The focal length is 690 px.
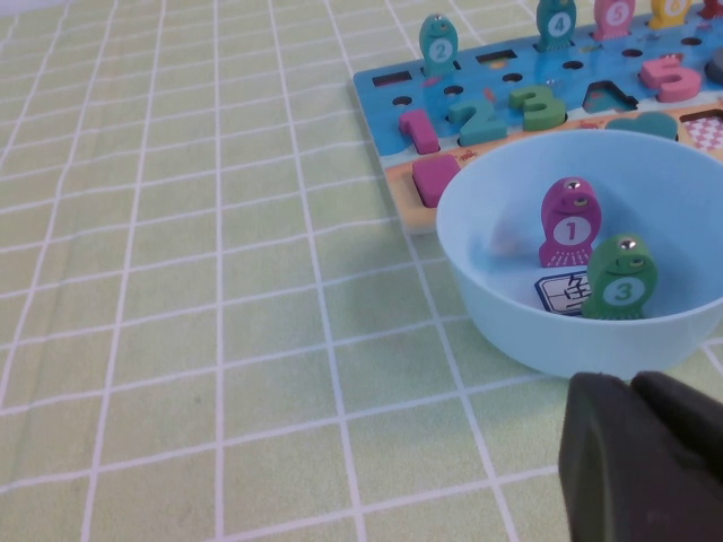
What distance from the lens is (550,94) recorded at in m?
0.46

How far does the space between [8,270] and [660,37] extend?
0.48 metres

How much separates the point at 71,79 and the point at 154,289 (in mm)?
336

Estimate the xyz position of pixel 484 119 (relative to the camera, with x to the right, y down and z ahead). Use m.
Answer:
(0.078, -0.103, 0.446)

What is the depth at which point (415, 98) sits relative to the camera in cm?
49.6

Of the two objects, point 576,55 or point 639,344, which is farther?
point 576,55

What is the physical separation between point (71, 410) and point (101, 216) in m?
0.17

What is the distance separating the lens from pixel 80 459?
30.5 cm

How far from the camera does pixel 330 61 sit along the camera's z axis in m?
0.58

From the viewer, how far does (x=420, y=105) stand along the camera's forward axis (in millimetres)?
486

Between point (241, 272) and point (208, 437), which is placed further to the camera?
point (241, 272)

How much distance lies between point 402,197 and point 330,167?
0.07m

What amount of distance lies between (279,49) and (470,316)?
15.08 inches

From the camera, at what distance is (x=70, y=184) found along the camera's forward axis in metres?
0.49

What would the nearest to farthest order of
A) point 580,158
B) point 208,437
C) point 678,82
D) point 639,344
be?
1. point 639,344
2. point 208,437
3. point 580,158
4. point 678,82

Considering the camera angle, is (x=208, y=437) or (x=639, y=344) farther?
(x=208, y=437)

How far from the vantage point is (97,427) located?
317 millimetres

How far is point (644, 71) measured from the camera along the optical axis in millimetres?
471

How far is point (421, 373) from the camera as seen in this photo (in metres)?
0.31

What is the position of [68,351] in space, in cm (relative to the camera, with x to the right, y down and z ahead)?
(-15.3, 3.8, 35.9)

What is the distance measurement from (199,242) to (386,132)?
0.15 m

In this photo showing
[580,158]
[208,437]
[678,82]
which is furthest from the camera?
[678,82]

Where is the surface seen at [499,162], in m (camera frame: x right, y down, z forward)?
(0.069, -0.059, 0.352)
